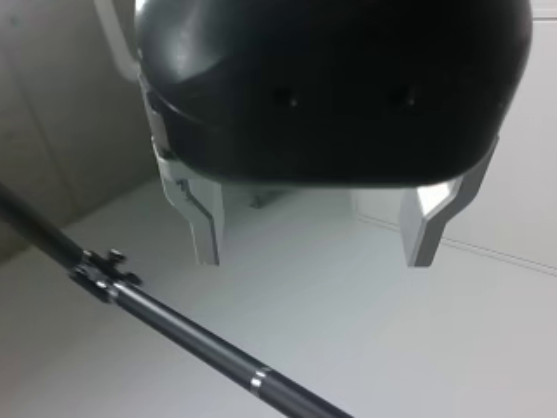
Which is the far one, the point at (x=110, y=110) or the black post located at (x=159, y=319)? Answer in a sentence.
The point at (x=110, y=110) lies farther out.
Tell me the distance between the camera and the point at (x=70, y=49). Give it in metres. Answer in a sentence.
The depth is 2.17 metres.
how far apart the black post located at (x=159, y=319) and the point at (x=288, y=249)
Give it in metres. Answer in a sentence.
The distance is about 1.30 metres.
